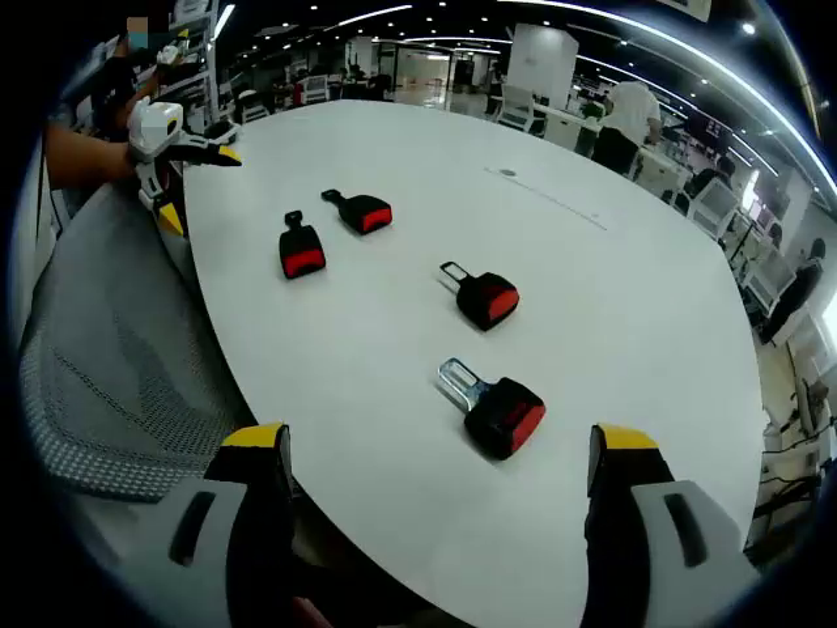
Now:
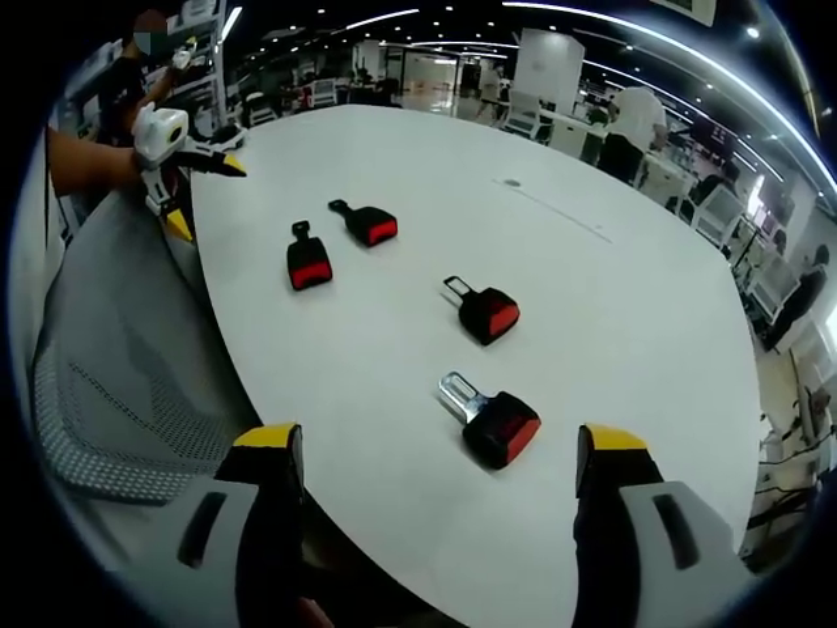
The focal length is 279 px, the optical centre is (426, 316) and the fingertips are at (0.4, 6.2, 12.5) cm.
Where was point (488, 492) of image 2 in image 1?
[492, 484]
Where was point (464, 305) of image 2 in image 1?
[462, 290]
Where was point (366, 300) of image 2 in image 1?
[360, 287]
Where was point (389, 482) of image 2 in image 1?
[386, 476]
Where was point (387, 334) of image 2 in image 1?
[382, 321]
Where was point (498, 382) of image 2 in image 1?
[500, 368]
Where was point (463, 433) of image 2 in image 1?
[465, 422]
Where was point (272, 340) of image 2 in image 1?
[264, 331]
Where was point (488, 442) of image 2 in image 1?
[491, 431]
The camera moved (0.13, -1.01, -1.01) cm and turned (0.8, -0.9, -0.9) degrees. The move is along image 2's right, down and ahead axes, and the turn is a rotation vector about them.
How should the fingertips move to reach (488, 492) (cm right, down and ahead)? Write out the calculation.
Match in image 1: (492, 484)
Lens distortion: too large to triangulate
Depth by eye ≈ 18.5 cm
Right of the camera ≈ 4.9 cm
Down from the camera ≈ 14.0 cm
Offset = (right, down, depth) − fingertips = (4.9, 14.0, 18.5) − (0.4, 6.2, 12.5) = (4.5, 7.8, 6.0) cm
Between the fingers? no
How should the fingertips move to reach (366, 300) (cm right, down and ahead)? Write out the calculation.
Match in image 1: (360, 287)
Lens distortion: small
Without the rotation = (360, 287) rotated by (-0.8, 0.9, 0.9) degrees = (365, 290)
Parallax in y = 290 − 300 = -10 px
Pixels from centre = 290 − 316 = -26 px
Depth = (focal length × move down − pixels from centre × move ahead) ÷ parallax = (279 × (-1.01) − (-26) × (-1.01)) ÷ (-10) = (-281.79 − 26.26) ÷ (-10) = -308.05 ÷ (-10) = 30.8 cm
Right of the camera = (x − centre x) × depth ÷ focal length = (366 − 426) × 30.8 ÷ 279 = -6.6 cm
Down from the camera = (y − centre y) × depth ÷ focal length = (300 − 316) × 30.8 ÷ 279 = -1.8 cm
Offset = (right, down, depth) − fingertips = (-6.6, -1.8, 30.8) − (0.4, 6.2, 12.5) = (-7.0, -8.0, 18.3) cm
Between the fingers? no
